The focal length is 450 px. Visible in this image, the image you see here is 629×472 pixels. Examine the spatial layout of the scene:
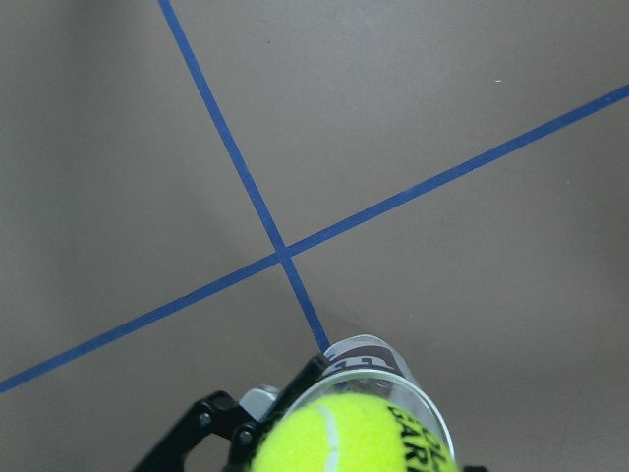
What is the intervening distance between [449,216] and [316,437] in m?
0.312

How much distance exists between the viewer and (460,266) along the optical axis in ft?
1.300

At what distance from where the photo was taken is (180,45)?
432 mm

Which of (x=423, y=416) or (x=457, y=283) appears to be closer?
(x=423, y=416)

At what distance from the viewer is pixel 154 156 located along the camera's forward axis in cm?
42.6

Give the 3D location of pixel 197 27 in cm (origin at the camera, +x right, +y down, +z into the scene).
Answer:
(-11.2, -19.8, 43.2)

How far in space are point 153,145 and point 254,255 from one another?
14.2 centimetres

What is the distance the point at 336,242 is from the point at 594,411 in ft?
0.848

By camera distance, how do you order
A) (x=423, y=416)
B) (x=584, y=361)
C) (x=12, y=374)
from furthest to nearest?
1. (x=12, y=374)
2. (x=584, y=361)
3. (x=423, y=416)

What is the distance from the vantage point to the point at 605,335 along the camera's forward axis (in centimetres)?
38.2

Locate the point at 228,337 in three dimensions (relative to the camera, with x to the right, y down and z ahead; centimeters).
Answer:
(-7.8, 9.3, 40.8)

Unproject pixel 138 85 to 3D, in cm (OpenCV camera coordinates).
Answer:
(-16.8, -14.2, 43.2)

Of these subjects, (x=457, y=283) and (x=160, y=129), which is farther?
(x=160, y=129)

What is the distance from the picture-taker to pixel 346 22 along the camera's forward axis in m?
0.421

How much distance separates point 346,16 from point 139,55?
0.201 metres

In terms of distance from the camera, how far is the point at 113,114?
432mm

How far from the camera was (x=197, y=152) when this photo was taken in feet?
1.387

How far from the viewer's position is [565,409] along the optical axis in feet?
1.248

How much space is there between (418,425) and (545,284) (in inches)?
12.58

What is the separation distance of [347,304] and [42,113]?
0.345 meters

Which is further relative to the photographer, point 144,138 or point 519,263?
point 144,138

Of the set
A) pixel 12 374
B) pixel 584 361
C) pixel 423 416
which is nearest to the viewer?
pixel 423 416

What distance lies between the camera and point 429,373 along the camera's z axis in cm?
39.2
